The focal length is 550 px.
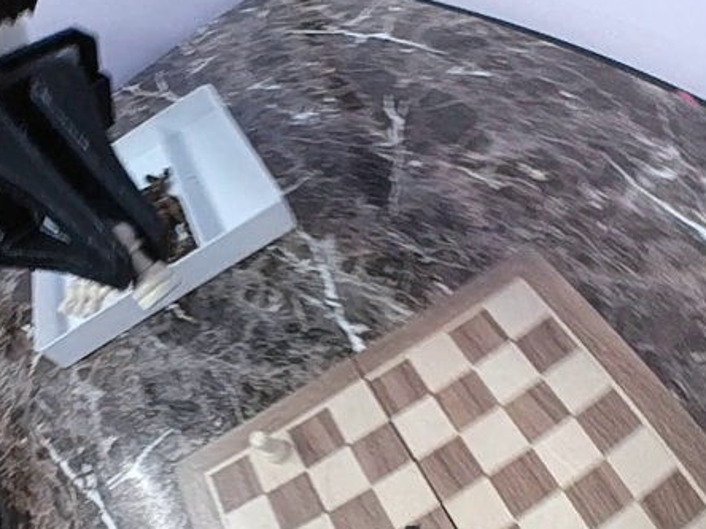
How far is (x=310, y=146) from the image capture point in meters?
0.54

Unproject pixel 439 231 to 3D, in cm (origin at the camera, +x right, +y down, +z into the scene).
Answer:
(6.8, -2.6, 42.5)

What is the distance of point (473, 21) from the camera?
59.5 centimetres

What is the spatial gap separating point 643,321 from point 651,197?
4.37 inches

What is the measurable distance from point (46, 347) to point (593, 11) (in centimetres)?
62.6

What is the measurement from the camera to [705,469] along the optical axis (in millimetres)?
241

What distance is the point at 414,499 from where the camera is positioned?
28.2 centimetres

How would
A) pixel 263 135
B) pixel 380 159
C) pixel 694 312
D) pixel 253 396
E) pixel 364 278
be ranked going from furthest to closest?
pixel 263 135 > pixel 380 159 > pixel 364 278 > pixel 253 396 > pixel 694 312

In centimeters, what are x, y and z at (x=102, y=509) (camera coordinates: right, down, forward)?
(-18.7, 18.7, 35.4)

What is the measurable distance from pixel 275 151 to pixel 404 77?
0.529ft

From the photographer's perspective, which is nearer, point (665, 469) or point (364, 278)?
point (665, 469)

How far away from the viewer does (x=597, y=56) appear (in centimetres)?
50.4

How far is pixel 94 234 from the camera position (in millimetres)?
149

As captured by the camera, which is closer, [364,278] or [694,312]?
[694,312]

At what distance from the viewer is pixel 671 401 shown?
0.27 metres

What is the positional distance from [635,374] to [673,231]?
0.14m

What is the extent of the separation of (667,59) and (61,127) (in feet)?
1.73

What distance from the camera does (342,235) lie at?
452 mm

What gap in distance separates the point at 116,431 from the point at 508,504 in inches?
11.94

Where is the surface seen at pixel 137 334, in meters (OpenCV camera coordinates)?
(-0.190, 0.062, 0.453)

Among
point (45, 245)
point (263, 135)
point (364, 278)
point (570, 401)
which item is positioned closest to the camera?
point (45, 245)

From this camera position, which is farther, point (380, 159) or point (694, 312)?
point (380, 159)

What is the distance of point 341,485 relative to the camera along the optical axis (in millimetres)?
299
